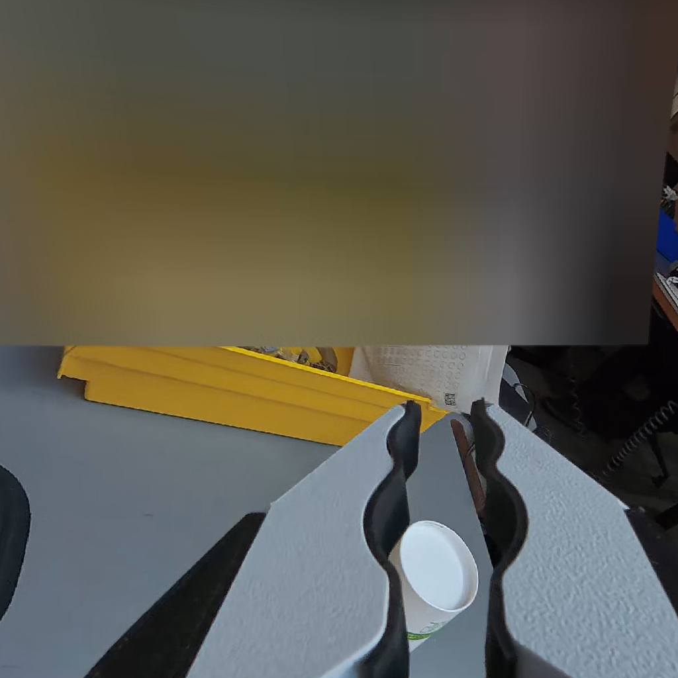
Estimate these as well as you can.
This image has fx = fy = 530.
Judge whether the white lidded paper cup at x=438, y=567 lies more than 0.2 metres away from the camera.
Yes
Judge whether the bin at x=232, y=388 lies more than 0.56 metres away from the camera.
No
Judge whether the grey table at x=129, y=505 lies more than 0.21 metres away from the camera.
Yes
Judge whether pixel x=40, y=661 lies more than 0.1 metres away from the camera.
Yes
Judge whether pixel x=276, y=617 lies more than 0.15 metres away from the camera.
No
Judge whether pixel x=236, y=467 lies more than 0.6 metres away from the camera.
No
